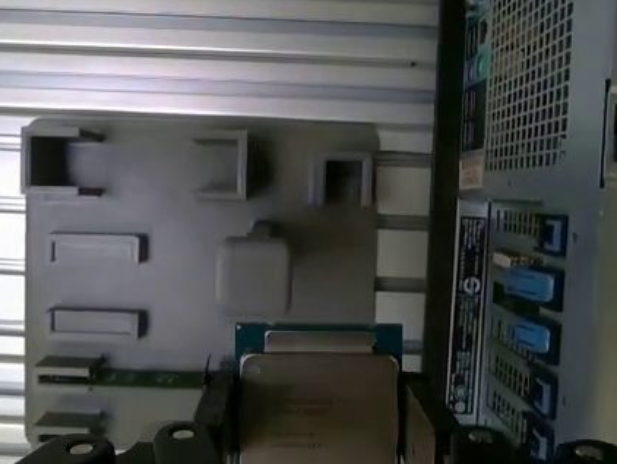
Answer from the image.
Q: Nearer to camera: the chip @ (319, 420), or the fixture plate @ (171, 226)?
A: The chip
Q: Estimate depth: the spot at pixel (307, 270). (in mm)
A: 362 millimeters
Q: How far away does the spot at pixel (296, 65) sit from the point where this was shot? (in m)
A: 0.358 meters
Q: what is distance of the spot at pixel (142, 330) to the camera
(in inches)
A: 14.1 inches
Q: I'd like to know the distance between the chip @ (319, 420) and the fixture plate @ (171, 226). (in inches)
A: 8.8 inches
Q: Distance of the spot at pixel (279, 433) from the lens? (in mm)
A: 157 millimeters
